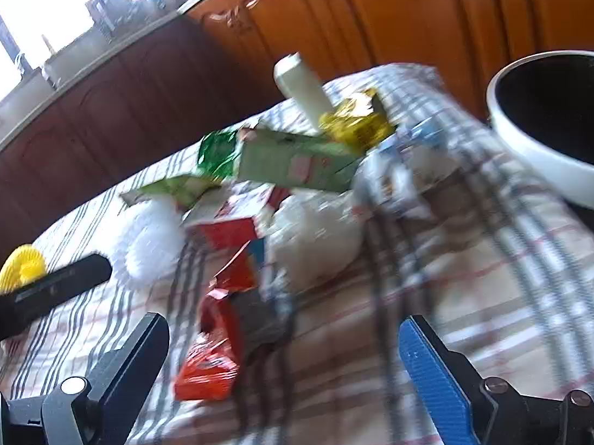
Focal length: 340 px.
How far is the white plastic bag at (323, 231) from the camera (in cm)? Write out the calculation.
True size: about 5.3 cm
Opposite edges: (270, 253), (359, 218)
Size in the image = sqrt((359 - 270)^2 + (253 - 218)^2) = 96 px
Depth = focal length * true size / size in the image = 340 * 5.3 / 96 = 18.8 cm
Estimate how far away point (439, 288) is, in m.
0.156
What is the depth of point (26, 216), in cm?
121.2
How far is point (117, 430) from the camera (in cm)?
6.8
